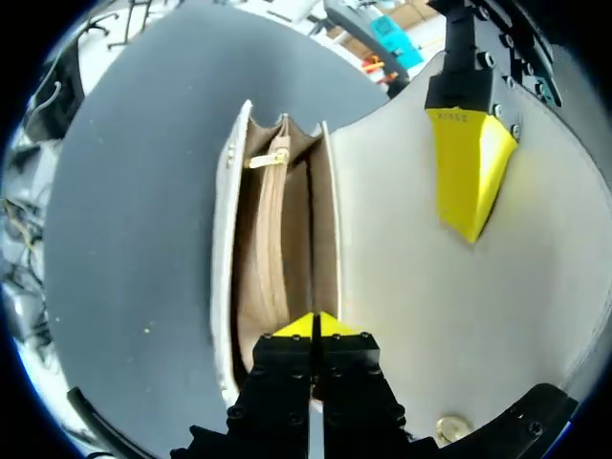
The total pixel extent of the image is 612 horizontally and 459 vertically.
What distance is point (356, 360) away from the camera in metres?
0.07

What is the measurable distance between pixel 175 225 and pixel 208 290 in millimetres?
74

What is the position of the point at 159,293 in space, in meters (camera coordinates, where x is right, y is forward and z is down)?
(-0.151, 0.147, 0.053)

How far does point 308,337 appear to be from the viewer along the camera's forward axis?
0.08 m

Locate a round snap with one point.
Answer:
[449, 426]

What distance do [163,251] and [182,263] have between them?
22 mm

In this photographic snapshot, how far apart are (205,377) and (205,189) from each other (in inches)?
8.09

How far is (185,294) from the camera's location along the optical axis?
0.539 ft

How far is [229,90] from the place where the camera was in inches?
8.05

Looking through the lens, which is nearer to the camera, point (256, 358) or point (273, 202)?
point (256, 358)

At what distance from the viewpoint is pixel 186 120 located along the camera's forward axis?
0.17 metres

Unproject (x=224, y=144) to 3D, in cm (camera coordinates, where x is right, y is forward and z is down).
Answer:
(-10.8, 20.2, -10.9)

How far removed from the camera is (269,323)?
11.0 centimetres

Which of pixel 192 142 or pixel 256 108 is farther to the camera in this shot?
pixel 256 108

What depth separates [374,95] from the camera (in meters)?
0.47

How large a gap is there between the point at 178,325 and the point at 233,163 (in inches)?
6.60

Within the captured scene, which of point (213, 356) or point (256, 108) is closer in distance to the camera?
point (213, 356)

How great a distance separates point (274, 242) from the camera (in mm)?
106
